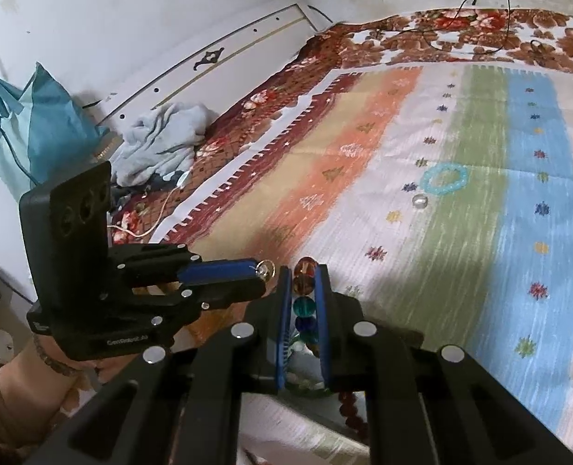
From the viewpoint of this photo, point <288, 23> is 1022 millimetres away.
Comparing point <281, 179> and point <394, 218>, the smaller distance from the camera belongs to point <394, 218>.
The z-distance from the camera to point <292, 188> is 469 millimetres.
Relative to the camera, point <511, 91> sits at a depth of 392 millimetres.
